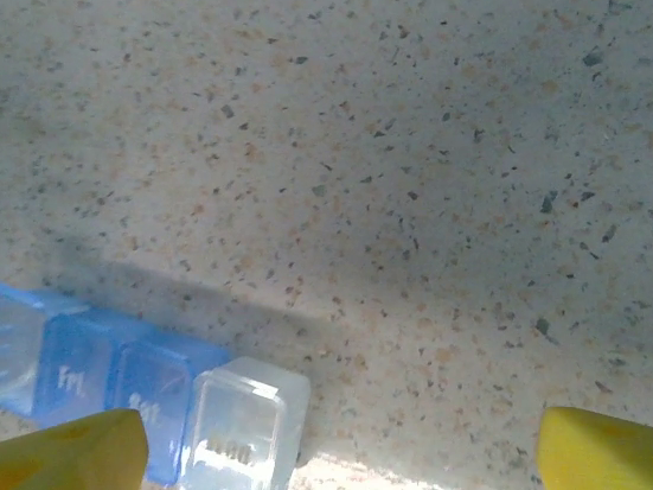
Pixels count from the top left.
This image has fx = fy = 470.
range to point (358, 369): 136 mm
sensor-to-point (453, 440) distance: 127 mm
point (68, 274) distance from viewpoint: 173 mm
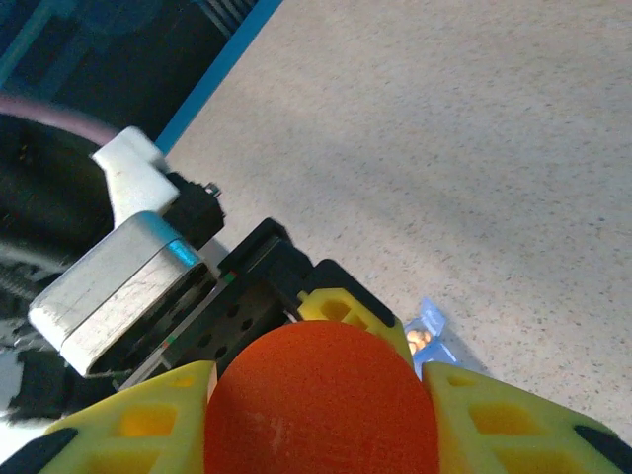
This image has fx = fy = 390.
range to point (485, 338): 352 mm
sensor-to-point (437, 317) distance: 329 mm
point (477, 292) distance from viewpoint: 368 mm
